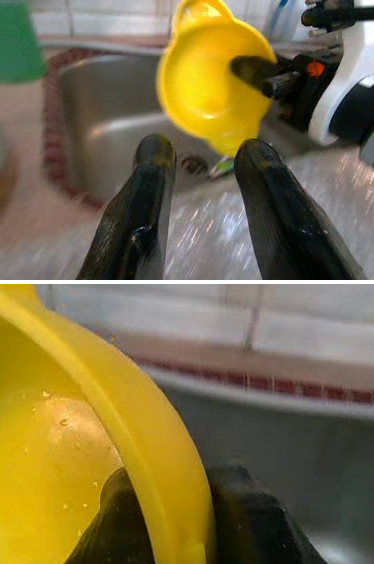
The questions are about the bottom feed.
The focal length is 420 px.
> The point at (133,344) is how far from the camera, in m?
0.355 m
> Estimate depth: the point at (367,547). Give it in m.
0.350 m
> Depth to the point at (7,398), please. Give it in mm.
128 mm
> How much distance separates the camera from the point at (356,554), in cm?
35.5 cm
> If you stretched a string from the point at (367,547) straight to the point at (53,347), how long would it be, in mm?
354 mm
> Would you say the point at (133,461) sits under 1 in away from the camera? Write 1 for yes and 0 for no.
0
